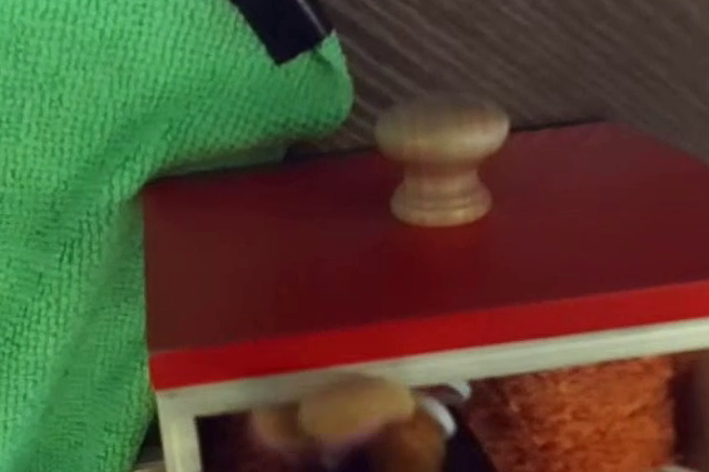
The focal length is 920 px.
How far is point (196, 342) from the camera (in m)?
0.14
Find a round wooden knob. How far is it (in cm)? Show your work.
Pixel: (441, 133)
Edge pixels: (442, 97), (442, 225)
Size in the image = 225 - 97 = 128 px
Actual size: about 2.2 cm
Depth = focal length * actual size / size in the image = 920 * 2.2 / 128 = 15.8 cm
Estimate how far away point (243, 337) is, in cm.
13.7
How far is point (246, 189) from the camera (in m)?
0.20
